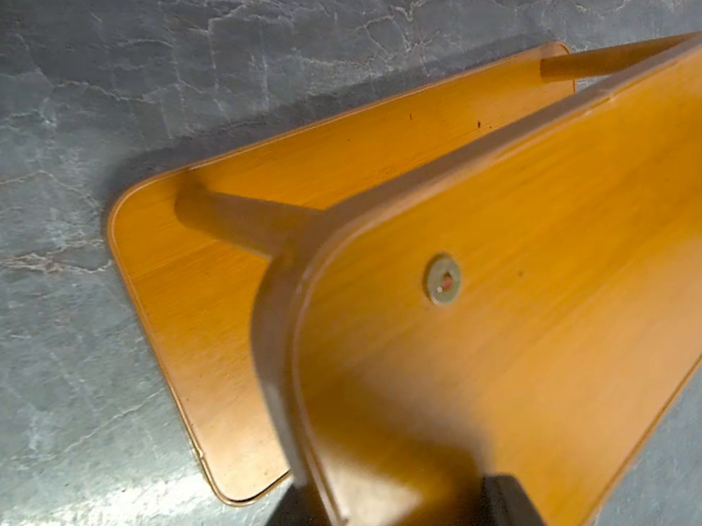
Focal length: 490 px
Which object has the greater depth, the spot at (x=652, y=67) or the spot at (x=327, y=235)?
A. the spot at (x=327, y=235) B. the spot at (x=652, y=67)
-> B
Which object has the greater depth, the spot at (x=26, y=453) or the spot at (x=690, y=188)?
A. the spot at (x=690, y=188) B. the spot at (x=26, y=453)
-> B
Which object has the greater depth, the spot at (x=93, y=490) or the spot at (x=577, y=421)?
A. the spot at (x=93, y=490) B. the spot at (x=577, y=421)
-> A
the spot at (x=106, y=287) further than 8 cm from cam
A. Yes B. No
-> A
